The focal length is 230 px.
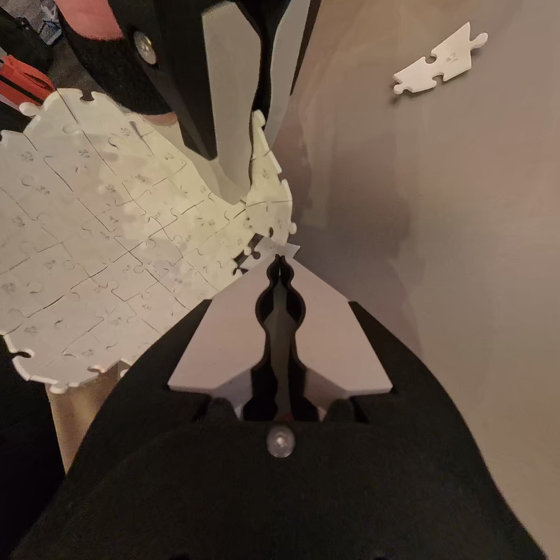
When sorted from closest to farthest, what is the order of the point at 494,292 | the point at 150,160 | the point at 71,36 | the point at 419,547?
1. the point at 419,547
2. the point at 71,36
3. the point at 494,292
4. the point at 150,160

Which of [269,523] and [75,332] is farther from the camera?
[75,332]

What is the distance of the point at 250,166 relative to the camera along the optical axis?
0.396 ft

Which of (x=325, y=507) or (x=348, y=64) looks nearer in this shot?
(x=325, y=507)

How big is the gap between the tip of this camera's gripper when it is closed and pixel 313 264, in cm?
2.2

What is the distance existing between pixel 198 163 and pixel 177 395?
9.2 cm

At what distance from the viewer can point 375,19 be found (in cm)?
15.3

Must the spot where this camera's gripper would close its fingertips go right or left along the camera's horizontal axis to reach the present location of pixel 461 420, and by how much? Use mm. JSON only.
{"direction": "right", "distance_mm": 44}

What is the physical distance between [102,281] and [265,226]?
99 mm

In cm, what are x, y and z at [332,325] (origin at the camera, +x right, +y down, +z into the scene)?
(1.9, 1.6, 8.4)

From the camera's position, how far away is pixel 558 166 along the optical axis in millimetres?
106

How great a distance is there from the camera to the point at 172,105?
0.071 metres

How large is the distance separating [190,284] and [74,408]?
188 mm

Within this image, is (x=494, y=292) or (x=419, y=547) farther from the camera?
(x=494, y=292)

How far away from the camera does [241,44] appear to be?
72 millimetres

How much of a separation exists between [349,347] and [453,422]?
30 mm

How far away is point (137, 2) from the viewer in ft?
0.161

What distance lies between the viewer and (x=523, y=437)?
9.8cm

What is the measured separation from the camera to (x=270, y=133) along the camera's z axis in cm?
11.9

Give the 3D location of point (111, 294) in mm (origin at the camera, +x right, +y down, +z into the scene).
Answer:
(-98, 9, 137)

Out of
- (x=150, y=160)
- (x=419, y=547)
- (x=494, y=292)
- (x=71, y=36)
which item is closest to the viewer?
(x=419, y=547)

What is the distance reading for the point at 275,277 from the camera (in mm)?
125

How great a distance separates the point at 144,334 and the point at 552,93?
24.1 centimetres

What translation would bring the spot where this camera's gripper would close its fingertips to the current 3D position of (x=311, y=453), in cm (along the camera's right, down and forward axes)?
(0.6, 5.0, -10.5)

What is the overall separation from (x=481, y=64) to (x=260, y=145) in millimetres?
129

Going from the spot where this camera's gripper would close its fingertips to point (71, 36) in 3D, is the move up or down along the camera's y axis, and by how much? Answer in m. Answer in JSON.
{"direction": "up", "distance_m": 0.052}

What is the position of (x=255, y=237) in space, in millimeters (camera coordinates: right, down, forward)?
(-17, -28, 157)
